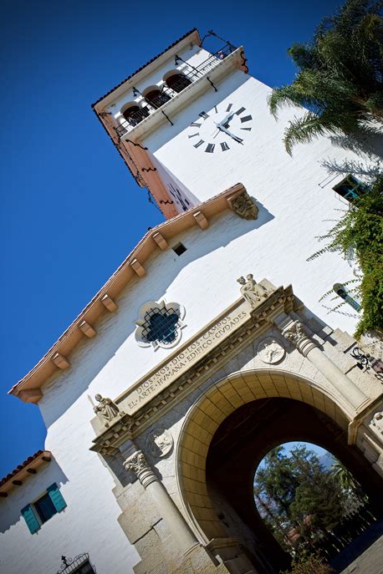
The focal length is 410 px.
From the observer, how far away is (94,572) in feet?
35.1

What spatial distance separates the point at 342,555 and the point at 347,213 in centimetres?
1224

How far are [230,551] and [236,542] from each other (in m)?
0.71

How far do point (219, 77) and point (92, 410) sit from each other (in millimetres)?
16097

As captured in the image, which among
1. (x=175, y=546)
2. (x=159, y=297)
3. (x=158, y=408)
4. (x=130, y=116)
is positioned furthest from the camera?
(x=130, y=116)

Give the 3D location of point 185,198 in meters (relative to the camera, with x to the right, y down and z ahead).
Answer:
(-0.30, -4.17, 19.19)

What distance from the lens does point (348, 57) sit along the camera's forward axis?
13.0 meters

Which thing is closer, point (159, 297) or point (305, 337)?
point (305, 337)

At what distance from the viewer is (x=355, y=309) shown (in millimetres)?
11241

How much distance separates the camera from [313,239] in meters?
12.7

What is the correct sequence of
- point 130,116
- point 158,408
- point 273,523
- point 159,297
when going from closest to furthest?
point 158,408 → point 159,297 → point 130,116 → point 273,523

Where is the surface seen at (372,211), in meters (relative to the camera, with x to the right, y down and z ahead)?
(5.08, -2.11, 11.46)

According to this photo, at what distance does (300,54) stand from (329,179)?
4747 mm

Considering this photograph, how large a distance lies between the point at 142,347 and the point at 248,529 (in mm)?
8971

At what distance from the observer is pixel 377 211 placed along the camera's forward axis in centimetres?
1143

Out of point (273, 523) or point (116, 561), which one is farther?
point (273, 523)

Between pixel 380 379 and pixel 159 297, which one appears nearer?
pixel 380 379

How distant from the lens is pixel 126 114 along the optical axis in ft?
75.0

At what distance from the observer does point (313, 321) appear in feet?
37.2

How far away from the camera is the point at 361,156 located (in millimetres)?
13822

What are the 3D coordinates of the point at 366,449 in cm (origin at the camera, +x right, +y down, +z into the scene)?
(423, 393, 981)

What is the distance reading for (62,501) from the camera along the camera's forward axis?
11.9 m

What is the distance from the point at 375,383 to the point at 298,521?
107ft
